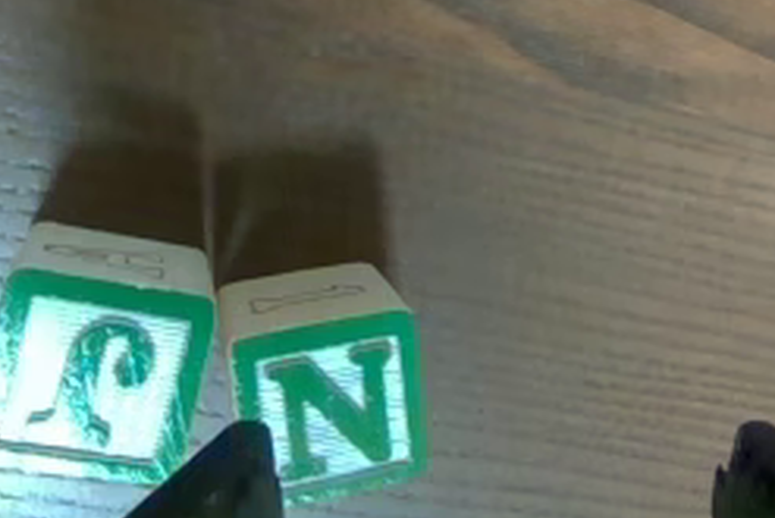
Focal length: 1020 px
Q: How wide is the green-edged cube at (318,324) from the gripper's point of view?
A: 1.1 in
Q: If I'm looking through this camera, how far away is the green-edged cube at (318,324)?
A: 6.3 in
